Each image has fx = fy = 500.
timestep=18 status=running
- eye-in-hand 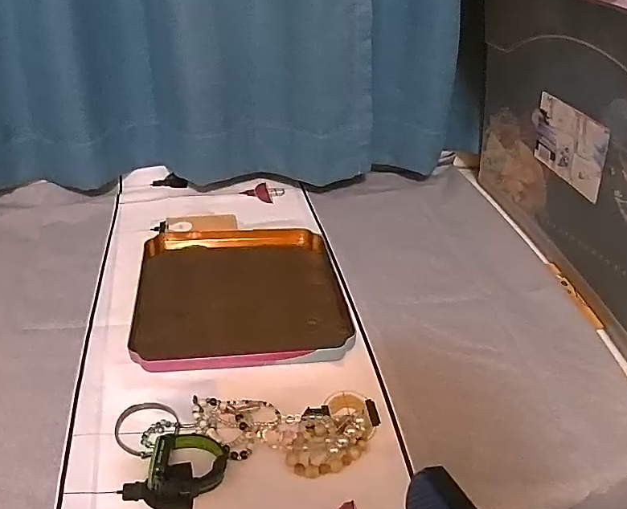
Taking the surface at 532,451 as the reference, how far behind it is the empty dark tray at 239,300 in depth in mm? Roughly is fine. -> 162 mm
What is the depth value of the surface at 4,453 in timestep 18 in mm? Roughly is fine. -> 388 mm
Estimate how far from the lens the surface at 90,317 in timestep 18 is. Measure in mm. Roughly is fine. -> 565 mm
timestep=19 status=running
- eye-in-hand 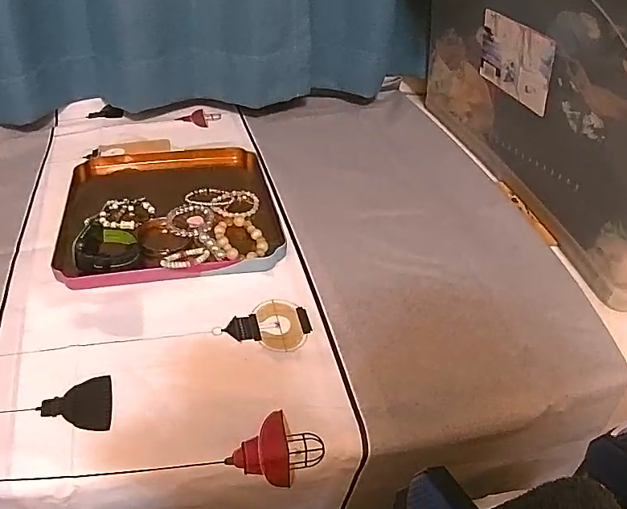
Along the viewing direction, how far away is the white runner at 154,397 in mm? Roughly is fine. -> 385 mm
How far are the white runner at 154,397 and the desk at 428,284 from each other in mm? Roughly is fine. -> 310 mm
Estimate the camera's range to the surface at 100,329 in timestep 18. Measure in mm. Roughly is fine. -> 549 mm
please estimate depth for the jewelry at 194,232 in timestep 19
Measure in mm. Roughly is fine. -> 551 mm
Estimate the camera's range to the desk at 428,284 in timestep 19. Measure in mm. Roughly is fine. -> 535 mm
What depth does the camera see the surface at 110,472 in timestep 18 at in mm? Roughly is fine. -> 392 mm
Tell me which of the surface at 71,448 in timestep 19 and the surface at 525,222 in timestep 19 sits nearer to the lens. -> the surface at 71,448 in timestep 19
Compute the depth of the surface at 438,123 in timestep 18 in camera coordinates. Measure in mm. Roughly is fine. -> 845 mm
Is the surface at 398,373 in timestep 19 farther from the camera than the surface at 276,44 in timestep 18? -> no
